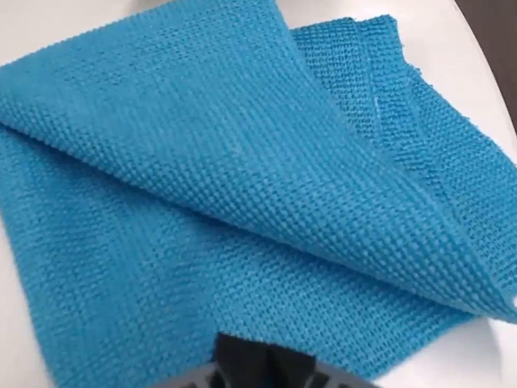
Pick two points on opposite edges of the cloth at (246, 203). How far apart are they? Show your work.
Physical size: about 14.3 cm
Edge pixels: (20, 280), (474, 127)
Apparent size = sqrt((474 - 20)^2 + (280 - 127)^2) = 479 px
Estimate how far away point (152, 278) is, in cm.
13.2
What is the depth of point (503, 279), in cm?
13.4
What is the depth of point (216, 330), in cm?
12.6
